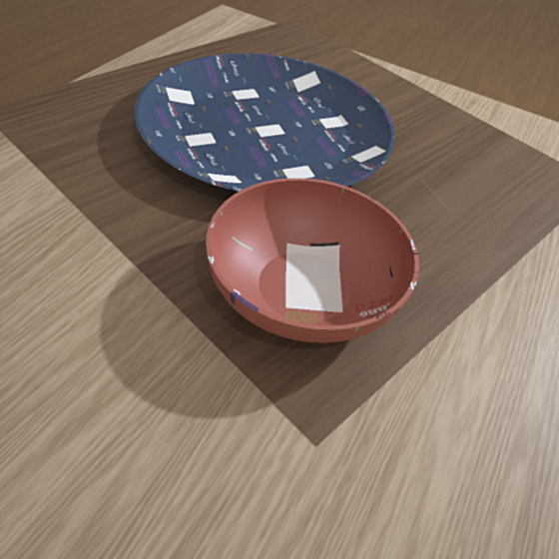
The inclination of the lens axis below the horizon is 47°.
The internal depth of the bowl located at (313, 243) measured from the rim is 35 mm.
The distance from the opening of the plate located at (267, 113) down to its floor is 15 mm.
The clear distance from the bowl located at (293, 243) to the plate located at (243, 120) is 10 mm.
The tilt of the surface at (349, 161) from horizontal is 22°.
